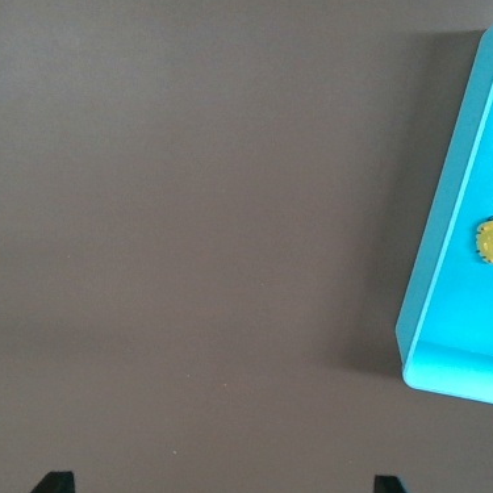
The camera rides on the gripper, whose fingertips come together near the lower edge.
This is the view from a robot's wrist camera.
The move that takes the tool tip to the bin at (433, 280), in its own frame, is 16 centimetres right, 5 centimetres up and 27 centimetres forward.
